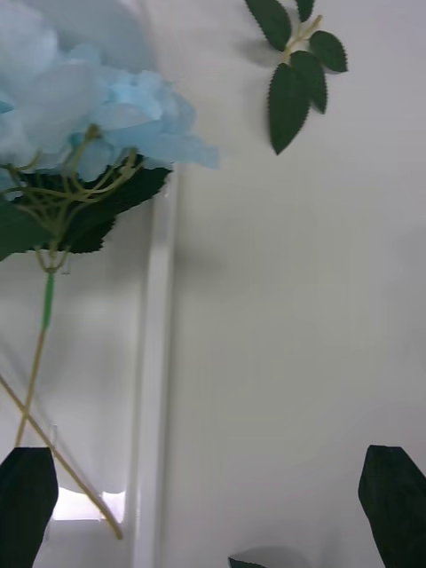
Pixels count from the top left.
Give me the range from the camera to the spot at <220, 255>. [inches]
Approximately 11.1 inches.
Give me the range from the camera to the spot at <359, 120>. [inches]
Approximately 12.7 inches.
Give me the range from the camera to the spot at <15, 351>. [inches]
Approximately 9.3 inches.
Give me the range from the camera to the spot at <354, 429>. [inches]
Approximately 11.4 inches.
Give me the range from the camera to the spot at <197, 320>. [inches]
Approximately 10.7 inches.
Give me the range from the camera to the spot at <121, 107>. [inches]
Approximately 6.2 inches.
